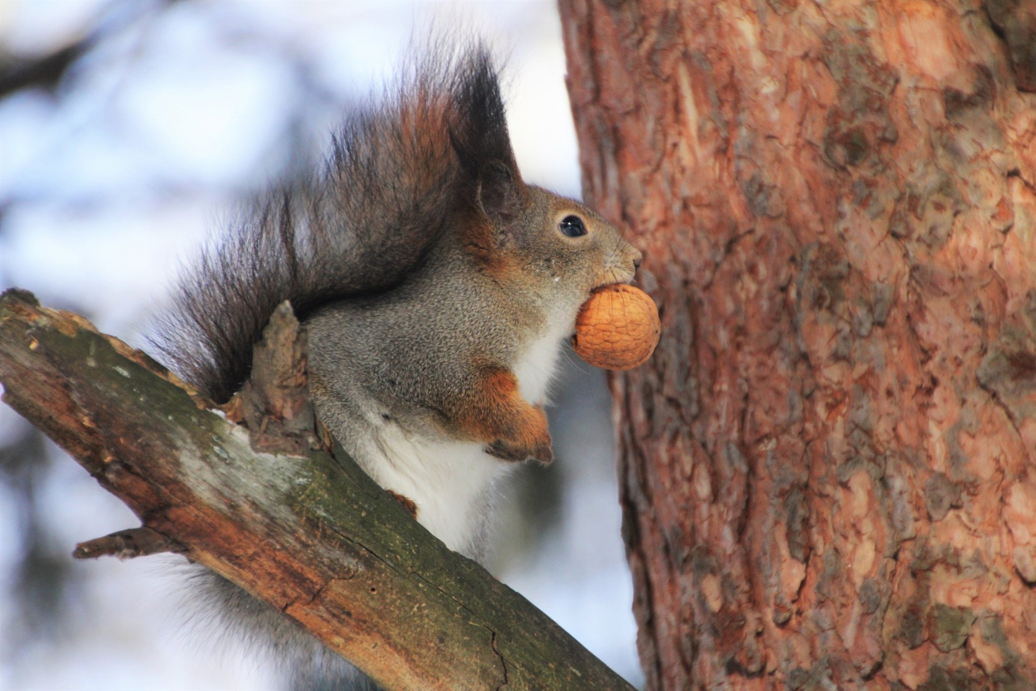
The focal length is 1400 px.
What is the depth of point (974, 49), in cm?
49.6
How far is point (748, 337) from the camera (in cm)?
54.0
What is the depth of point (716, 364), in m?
0.550
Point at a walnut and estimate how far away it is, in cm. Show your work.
Location: (616, 327)
Endpoints: (583, 359), (650, 296)
Apparent size = √((650 - 583)² + (359 - 296)²) = 92 px
Actual size ≈ 3.5 cm
Distance = focal length · actual size / apparent size = 1400 · 3.5 / 92 = 53.3 cm
